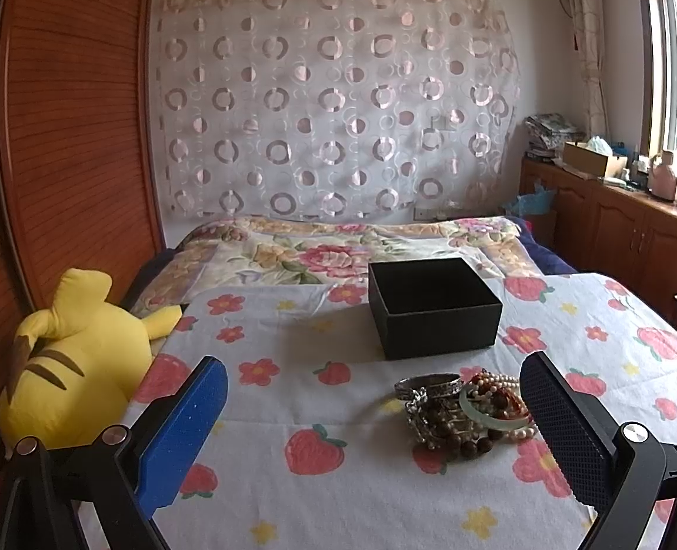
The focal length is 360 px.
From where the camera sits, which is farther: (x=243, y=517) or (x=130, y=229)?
(x=130, y=229)

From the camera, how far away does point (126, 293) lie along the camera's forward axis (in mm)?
1012

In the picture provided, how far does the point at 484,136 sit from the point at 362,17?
1.068 m

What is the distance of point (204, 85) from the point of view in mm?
1858

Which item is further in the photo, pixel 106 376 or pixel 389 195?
pixel 389 195

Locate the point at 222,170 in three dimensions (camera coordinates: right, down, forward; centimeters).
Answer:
(-73.2, -63.2, 209.9)

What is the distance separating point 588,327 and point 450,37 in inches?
81.94

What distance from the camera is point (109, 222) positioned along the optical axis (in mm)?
940

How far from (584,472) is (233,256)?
122.7 centimetres

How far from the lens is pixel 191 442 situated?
0.088 meters

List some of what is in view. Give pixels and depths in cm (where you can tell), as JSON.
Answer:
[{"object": "yellow plush toy", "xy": [74, 362], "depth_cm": 49.0}, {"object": "black box", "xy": [433, 306]}, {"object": "flowered bedspread", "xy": [374, 515], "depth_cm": 21.5}, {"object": "wardrobe", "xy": [74, 91]}]

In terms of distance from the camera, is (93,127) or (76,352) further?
(93,127)

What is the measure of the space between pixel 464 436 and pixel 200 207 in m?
2.238

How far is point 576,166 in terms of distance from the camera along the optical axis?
162.4 cm

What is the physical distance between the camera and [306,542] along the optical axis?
19.6 cm

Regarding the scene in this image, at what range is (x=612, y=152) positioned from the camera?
1407 millimetres

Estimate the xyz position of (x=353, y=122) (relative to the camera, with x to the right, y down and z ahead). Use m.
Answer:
(0.076, -0.906, 2.016)

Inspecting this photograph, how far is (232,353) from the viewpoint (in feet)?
1.276
